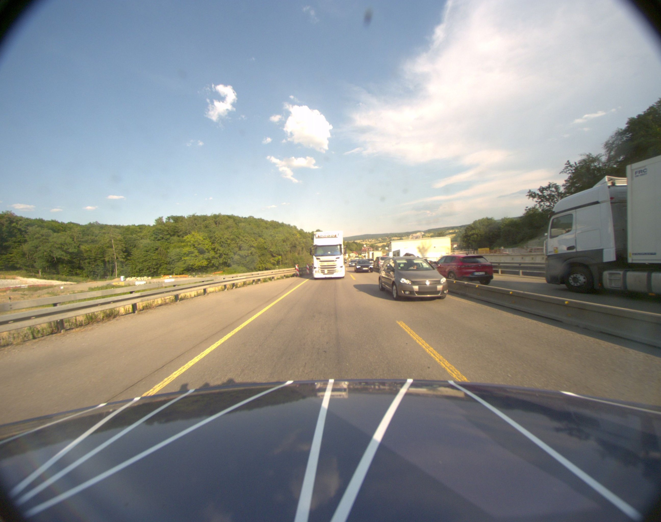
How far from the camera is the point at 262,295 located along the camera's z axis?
11.6 metres

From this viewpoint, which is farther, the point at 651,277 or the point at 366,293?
the point at 366,293

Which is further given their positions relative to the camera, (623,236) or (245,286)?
(245,286)

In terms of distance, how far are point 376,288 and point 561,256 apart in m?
7.28

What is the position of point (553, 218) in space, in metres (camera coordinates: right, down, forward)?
(8.86, -1.81, 9.28)

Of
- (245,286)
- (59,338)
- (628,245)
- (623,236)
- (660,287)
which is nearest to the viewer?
(59,338)

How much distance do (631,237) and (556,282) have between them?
2.95m

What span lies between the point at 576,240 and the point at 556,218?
4.00 ft

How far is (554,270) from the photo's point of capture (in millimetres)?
9261

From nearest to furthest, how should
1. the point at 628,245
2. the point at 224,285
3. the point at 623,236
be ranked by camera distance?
1. the point at 628,245
2. the point at 623,236
3. the point at 224,285

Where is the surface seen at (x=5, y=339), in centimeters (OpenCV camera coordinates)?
(-602, 141, 429)

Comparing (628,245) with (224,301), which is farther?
(224,301)

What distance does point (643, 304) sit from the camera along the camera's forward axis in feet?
22.4

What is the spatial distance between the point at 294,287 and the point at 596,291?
42.9 feet

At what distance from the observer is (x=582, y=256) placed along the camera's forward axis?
8.17 m

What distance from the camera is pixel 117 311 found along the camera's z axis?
21.4 feet

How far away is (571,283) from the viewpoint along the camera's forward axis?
28.2ft

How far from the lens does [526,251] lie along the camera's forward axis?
6445 centimetres

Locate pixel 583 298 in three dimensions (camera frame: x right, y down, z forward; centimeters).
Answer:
(879, 121, 812)

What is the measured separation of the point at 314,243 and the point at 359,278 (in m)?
4.62

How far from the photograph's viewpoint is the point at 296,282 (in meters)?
17.7

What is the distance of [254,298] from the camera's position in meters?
10.4

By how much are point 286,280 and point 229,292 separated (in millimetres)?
7358
